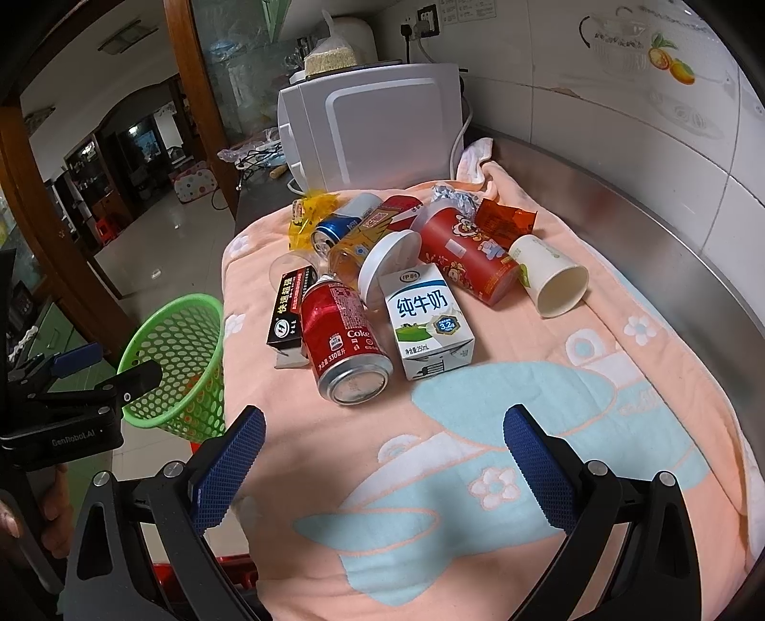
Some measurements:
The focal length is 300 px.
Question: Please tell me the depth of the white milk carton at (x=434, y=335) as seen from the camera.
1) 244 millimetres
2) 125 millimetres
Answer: 1

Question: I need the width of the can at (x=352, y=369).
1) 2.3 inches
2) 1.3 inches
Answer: 1

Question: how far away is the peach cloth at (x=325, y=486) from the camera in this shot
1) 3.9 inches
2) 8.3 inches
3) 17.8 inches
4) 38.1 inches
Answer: 2

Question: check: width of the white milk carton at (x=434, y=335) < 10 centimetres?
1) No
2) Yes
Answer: 2

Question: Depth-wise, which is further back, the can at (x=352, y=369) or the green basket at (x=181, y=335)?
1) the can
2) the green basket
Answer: 2

